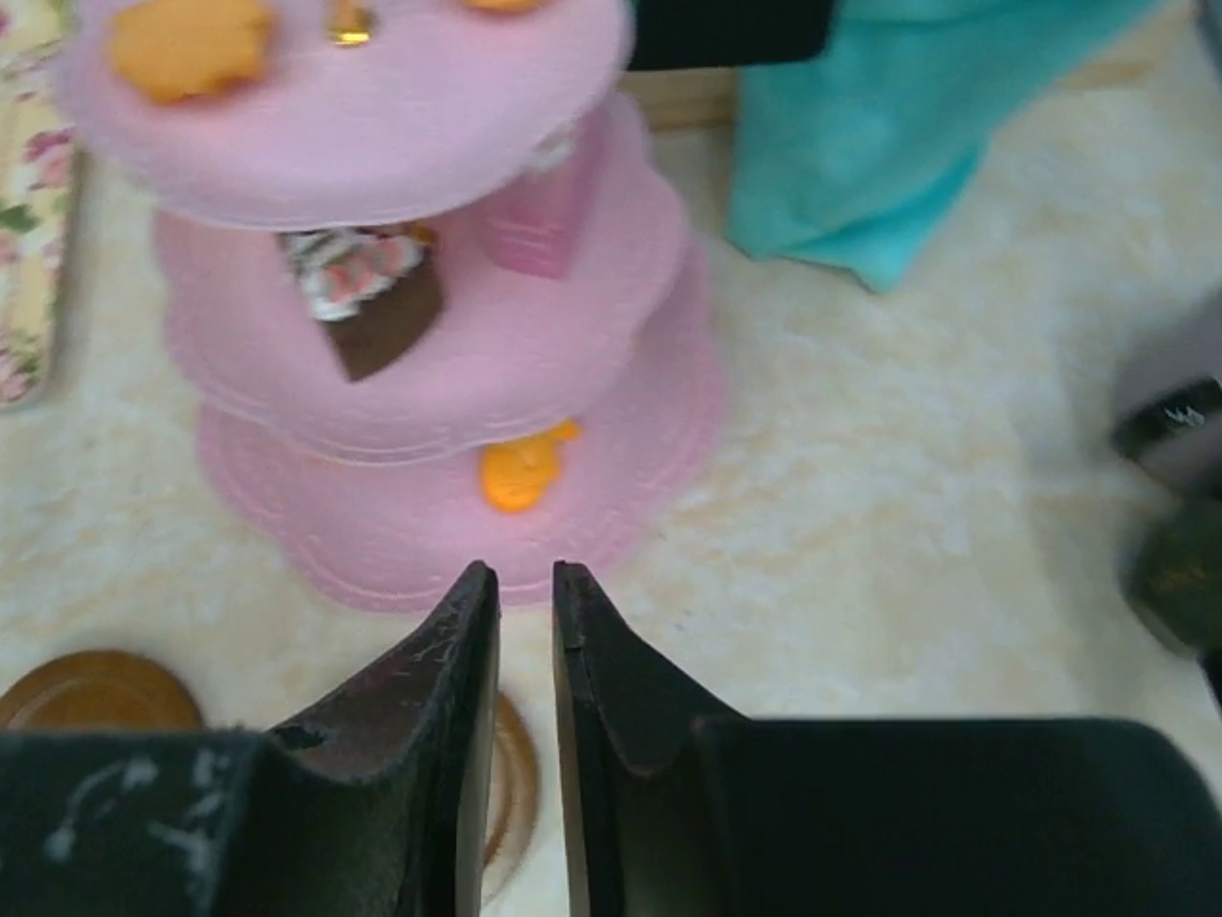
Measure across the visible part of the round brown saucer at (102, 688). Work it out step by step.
Actual span ≈ 8.4 cm
Edges: (8, 690), (186, 690)
Span in the image = 186 − 8 = 178 px
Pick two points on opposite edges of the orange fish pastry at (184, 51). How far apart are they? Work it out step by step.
Actual span ≈ 4.2 cm
Edges: (109, 51), (266, 51)
Span in the image = 266 − 109 = 157 px
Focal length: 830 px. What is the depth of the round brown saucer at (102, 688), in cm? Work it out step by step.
Depth = focal length × actual span / span in the image = 830 × 8.4 / 178 = 39.2 cm
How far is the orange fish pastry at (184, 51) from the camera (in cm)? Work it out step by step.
Depth = focal length × actual span / span in the image = 830 × 4.2 / 157 = 22.2 cm
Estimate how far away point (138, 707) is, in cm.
36.6
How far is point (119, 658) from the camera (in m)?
0.38
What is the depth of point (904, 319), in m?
0.42
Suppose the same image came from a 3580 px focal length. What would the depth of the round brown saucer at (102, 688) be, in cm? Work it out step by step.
Depth = focal length × actual span / span in the image = 3580 × 8.4 / 178 = 168.9 cm
